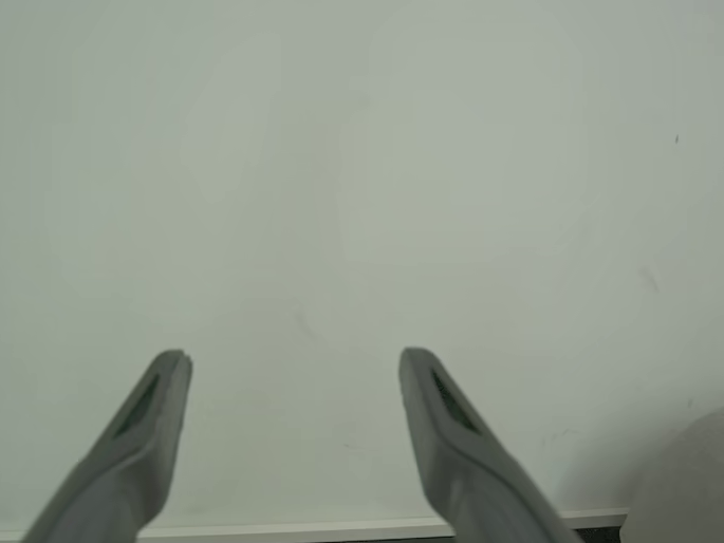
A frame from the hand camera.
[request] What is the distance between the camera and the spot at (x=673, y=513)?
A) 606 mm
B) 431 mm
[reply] A
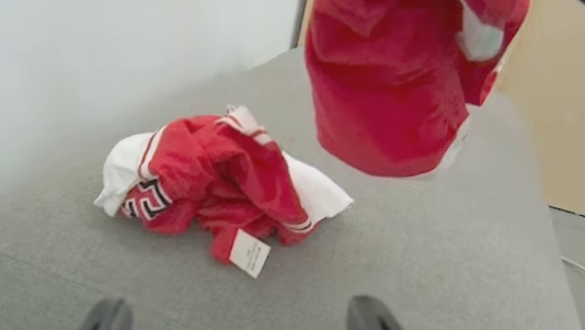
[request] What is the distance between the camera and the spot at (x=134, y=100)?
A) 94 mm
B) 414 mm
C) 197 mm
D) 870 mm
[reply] D
